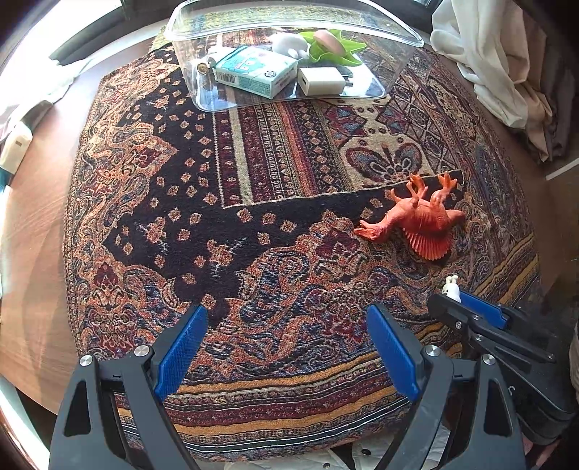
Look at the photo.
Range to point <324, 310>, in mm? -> 153 mm.
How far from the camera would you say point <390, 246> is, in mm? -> 167 mm.
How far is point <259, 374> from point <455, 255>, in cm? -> 20.2 cm.
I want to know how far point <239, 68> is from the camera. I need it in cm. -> 17.1 cm.
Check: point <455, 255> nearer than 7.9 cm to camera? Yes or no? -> No.
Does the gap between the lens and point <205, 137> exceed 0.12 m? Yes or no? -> Yes.
